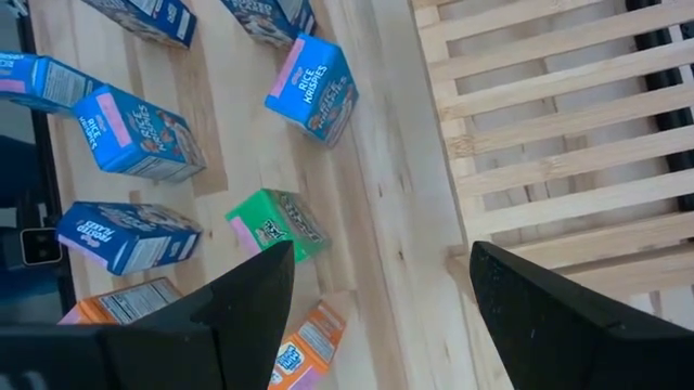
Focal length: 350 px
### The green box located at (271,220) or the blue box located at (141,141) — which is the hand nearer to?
green box

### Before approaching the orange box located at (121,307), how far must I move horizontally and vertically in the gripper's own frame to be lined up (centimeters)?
left 23.9 and down 16.7

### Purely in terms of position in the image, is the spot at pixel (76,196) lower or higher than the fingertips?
higher

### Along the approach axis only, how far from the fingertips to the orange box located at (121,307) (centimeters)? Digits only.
18.6

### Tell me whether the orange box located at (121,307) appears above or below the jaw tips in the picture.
below

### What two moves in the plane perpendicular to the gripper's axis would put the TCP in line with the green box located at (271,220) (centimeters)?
left 7.8 and down 6.7

